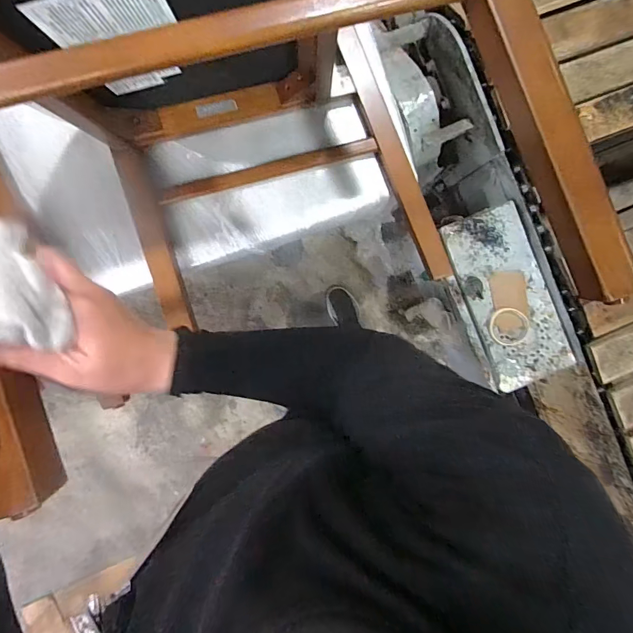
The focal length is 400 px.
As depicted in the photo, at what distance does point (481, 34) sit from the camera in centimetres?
28.6

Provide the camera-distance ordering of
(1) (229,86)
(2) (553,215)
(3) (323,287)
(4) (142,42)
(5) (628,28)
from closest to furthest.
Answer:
1. (4) (142,42)
2. (2) (553,215)
3. (1) (229,86)
4. (5) (628,28)
5. (3) (323,287)

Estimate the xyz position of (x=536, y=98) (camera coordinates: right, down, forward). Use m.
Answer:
(0.169, -0.168, 0.279)

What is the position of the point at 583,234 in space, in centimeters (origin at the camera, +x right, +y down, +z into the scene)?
(20.3, -6.3, 28.1)

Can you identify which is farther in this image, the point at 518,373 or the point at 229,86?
the point at 518,373

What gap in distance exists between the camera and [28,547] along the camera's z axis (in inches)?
59.50

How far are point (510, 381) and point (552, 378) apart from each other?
24.3cm

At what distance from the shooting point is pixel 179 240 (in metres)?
0.710

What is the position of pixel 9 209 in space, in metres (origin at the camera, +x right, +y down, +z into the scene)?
(-0.517, -0.188, 0.705)

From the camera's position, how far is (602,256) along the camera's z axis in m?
0.287

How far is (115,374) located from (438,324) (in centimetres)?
84.0

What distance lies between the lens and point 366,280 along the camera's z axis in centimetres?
141.6

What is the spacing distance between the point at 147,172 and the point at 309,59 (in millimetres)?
325

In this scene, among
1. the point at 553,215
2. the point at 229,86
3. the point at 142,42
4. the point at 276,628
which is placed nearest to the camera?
the point at 276,628

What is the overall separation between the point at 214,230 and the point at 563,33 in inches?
32.96

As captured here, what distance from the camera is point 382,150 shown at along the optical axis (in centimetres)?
67.7

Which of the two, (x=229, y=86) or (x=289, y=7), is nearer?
(x=289, y=7)

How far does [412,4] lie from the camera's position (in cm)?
27.7

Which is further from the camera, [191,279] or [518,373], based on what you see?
[191,279]

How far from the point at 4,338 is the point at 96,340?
5.2 centimetres

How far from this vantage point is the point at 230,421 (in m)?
1.457

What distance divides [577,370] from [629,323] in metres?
0.152

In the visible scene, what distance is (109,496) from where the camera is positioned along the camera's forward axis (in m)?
1.496
